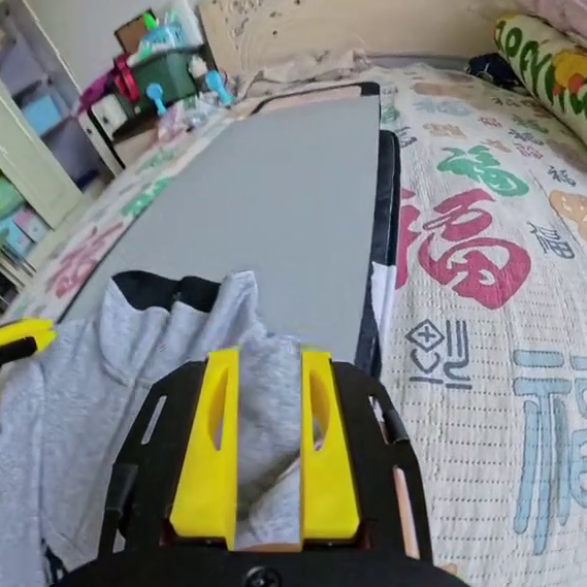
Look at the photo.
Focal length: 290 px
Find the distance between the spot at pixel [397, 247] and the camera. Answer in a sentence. Along the camera's viewing axis, the spot at pixel [397, 247] is 16.3 in out.
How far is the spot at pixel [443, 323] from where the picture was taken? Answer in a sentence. In this image, the depth of the spot at pixel [443, 323] is roughly 12.7 in.
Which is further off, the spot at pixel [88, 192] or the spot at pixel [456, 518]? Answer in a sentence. For the spot at pixel [88, 192] versus the spot at pixel [456, 518], the deeper object is the spot at pixel [88, 192].
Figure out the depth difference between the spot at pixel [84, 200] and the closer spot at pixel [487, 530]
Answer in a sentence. Measured from the camera, the spot at pixel [84, 200] sits behind the spot at pixel [487, 530] by 100.0 in.
